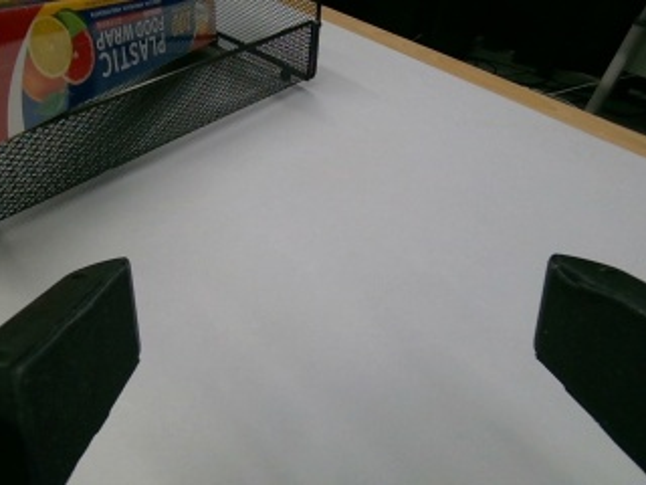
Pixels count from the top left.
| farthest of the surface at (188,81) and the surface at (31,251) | the surface at (188,81) |
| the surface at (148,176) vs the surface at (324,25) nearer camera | the surface at (148,176) |
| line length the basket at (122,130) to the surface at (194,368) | 0.163m |
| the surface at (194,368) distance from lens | 0.208m |
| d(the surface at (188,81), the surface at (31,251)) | 0.144m |
